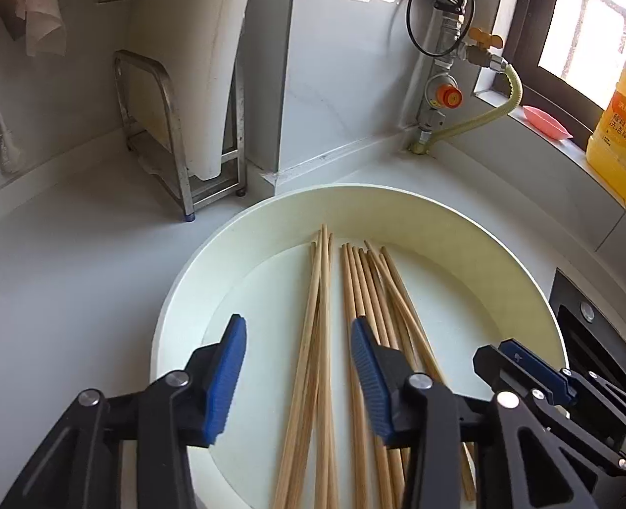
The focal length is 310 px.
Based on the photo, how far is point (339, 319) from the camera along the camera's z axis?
0.234 meters

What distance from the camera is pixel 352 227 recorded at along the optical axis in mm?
280

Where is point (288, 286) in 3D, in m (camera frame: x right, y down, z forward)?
(-0.020, 0.027, 0.248)

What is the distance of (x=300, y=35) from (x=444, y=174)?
13.35 inches

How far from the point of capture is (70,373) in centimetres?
18.2

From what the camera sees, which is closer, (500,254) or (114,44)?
(500,254)

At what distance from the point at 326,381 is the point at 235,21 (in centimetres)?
26.3

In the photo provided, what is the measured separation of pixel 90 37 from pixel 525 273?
0.563 meters

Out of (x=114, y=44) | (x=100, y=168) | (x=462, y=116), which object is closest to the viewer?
(x=114, y=44)

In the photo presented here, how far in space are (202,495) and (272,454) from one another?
2.73 inches

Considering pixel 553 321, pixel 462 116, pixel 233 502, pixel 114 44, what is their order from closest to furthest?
pixel 233 502, pixel 553 321, pixel 114 44, pixel 462 116

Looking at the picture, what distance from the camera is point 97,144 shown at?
13.79 inches

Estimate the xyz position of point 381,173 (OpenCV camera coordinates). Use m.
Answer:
(0.101, -0.117, 0.423)

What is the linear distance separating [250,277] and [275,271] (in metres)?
0.023

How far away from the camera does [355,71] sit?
0.298 metres

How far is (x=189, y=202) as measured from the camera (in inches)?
11.62

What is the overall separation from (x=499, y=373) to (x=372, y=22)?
344 millimetres

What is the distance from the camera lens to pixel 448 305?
25.6 centimetres

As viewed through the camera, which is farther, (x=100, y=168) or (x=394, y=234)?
(x=100, y=168)

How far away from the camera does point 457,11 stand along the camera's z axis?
278mm

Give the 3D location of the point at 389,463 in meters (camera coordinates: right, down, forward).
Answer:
(0.052, 0.138, 0.162)

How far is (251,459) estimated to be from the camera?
0.517 feet

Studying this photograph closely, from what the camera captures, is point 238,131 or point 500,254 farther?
point 238,131
